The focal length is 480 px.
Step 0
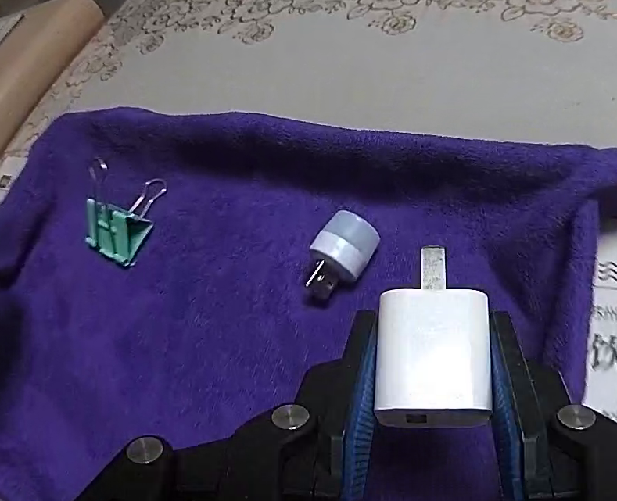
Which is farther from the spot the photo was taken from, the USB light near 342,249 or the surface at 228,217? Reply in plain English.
In this photo, of the USB light near 342,249 and the surface at 228,217, the more distant one is the surface at 228,217.
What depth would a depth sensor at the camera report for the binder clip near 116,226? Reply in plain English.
The z-distance from the camera to the binder clip near 116,226 is 237 mm.
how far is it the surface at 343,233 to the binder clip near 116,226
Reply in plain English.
Straight-line distance, the surface at 343,233 to the binder clip near 116,226: 126 mm.
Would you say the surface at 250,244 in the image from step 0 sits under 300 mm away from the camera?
yes
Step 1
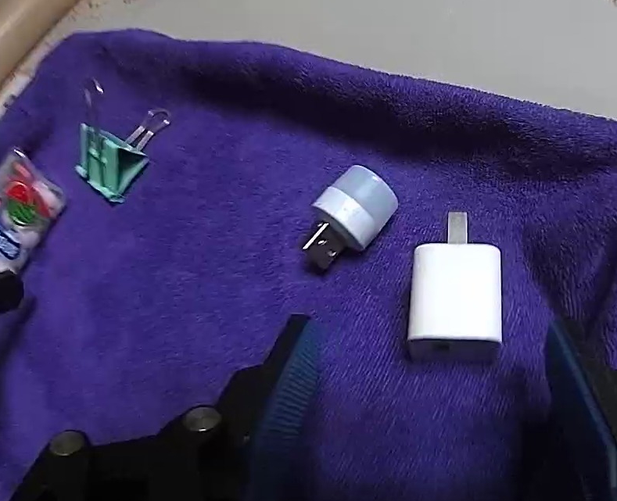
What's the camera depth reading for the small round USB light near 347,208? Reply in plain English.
In camera coordinates, the small round USB light near 347,208 has a depth of 151 mm.
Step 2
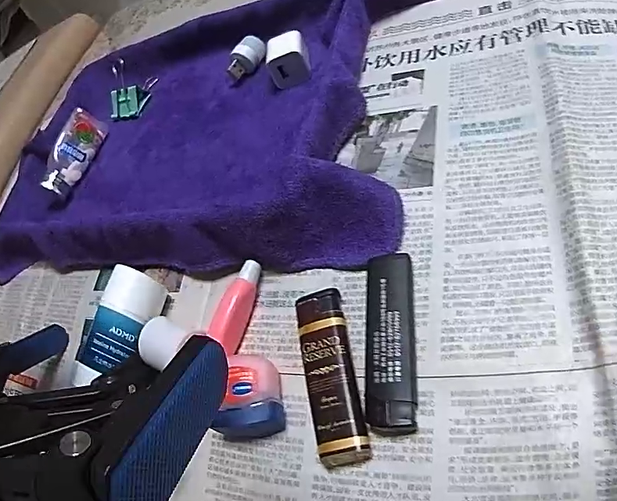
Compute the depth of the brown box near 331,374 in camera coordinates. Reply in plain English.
Looking through the camera, the brown box near 331,374 is about 197 mm away.
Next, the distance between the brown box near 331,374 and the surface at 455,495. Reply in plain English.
The segment joining the brown box near 331,374 and the surface at 455,495 has a length of 70 mm.
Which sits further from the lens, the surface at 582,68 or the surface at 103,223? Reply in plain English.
In terms of distance to the camera, between the surface at 103,223 and the surface at 582,68 the larger belongs to the surface at 103,223.
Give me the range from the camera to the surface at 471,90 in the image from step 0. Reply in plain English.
The distance from the camera to the surface at 471,90 in the image from step 0 is 240 mm.
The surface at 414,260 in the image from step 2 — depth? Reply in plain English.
Seen from the camera, the surface at 414,260 in the image from step 2 lies at a depth of 217 mm.
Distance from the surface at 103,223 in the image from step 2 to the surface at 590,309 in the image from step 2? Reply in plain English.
The Euclidean distance from the surface at 590,309 in the image from step 2 to the surface at 103,223 in the image from step 2 measures 268 mm.
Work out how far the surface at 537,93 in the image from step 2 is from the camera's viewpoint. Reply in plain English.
Relative to the camera, the surface at 537,93 in the image from step 2 sits at a depth of 226 mm.
